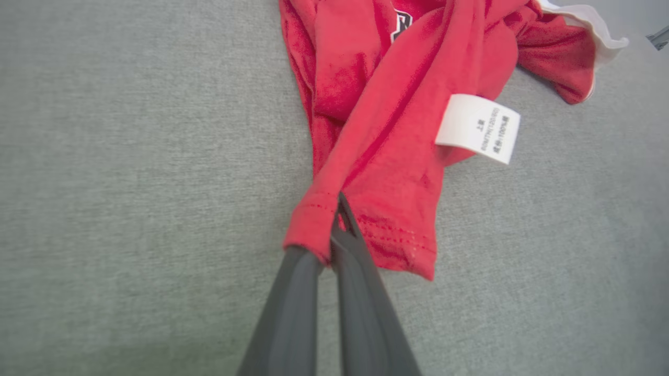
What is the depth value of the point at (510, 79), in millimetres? Depth: 201 mm.
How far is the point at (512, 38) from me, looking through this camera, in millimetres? About 165 mm.
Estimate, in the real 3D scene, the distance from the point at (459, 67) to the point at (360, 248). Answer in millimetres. Just about 107 mm.
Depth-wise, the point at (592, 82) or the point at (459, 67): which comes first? The point at (459, 67), by the look of it.
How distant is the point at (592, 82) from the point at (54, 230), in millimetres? The distance is about 357 mm.
